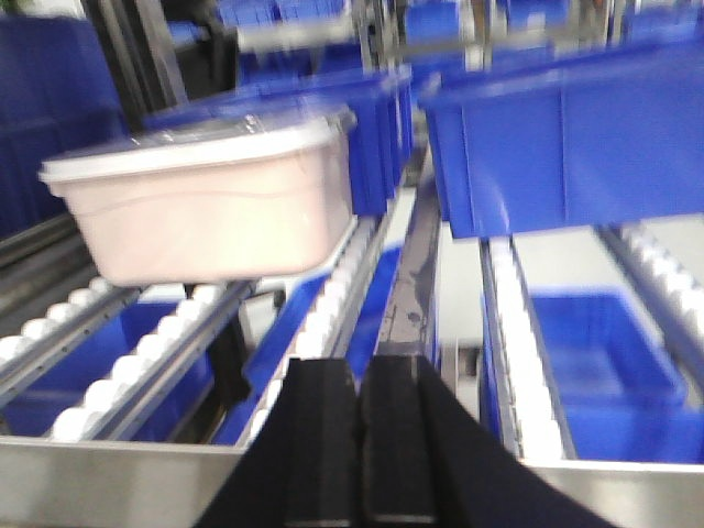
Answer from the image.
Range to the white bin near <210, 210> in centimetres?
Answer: approx. 51.6 centimeters
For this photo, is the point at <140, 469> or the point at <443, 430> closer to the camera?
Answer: the point at <443, 430>
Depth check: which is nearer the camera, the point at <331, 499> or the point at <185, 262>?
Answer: the point at <331, 499>
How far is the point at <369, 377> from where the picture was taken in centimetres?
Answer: approx. 10.5 centimeters
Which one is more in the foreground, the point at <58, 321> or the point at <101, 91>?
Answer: the point at <58, 321>
